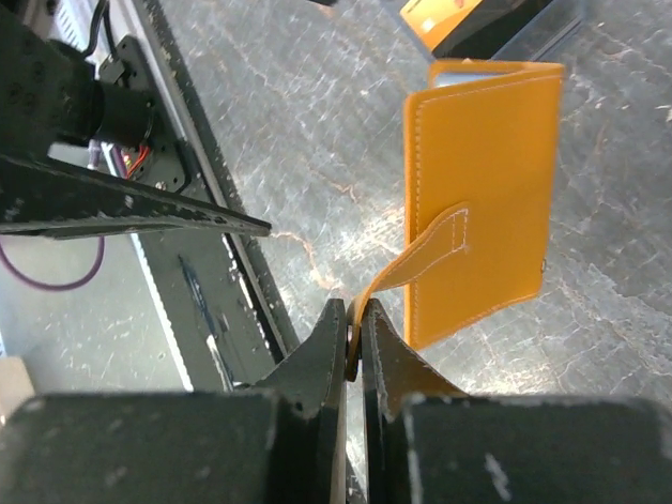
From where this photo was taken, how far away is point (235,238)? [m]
Around 0.466 m.
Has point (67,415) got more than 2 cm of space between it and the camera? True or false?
True
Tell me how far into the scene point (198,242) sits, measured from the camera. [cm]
Close to 48.8 cm.
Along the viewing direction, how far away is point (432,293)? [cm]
That's 15.5 cm.
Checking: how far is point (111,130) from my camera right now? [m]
Around 0.480 m.
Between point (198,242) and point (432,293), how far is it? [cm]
It's about 37.6 cm.
